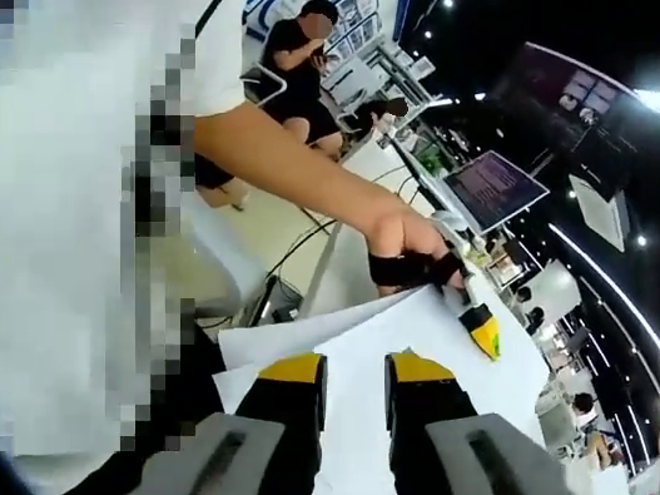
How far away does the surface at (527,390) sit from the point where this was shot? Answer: around 20.4 cm
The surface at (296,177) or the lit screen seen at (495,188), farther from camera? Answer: the lit screen seen at (495,188)
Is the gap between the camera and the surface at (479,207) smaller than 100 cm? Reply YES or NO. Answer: YES
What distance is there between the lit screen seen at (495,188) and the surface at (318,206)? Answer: around 62.4 cm
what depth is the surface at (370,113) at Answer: around 307.7 cm
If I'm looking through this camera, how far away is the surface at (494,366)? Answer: around 22.0 cm
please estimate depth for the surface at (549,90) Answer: around 49.5 cm
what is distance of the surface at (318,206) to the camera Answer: around 27.3 cm
